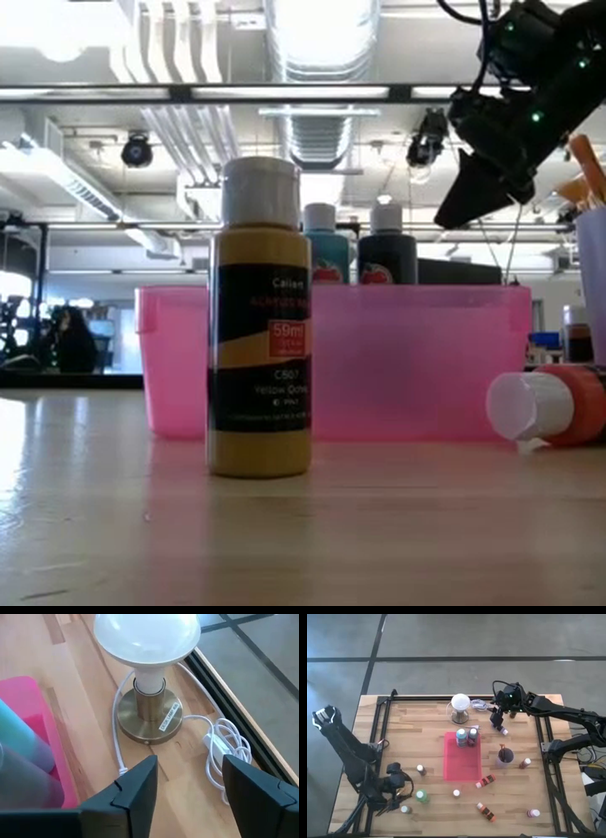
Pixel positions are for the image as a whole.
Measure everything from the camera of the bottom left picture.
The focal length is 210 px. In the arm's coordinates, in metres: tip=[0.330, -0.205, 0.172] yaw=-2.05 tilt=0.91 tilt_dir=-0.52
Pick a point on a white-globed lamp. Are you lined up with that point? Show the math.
White-globed lamp: pixel (146, 640)
Where the gripper would land if lowered straight down: (175, 819)
Offset right in the picture: about -0.033 m
Offset up in the picture: about 0.110 m
Picture right, in the arm's axes = (cos(yaw), sin(yaw)) = (cos(-2.05), sin(-2.05)) = (-0.461, -0.887)
Picture up, in the arm's axes = (-sin(yaw), cos(yaw)) = (0.887, -0.461)
Move = offset right * picture right + offset up * picture up = -0.033 * (-0.461, -0.887) + 0.110 * (0.887, -0.461) = (0.113, -0.021) m
Target = tip + move = (0.330, -0.205) + (0.113, -0.021) = (0.443, -0.226) m
Length of the move = sqrt(0.113^2 + (-0.021)^2) = 0.115 m
Lined up (within 0.02 m)? 0.115 >= 0.02, so no
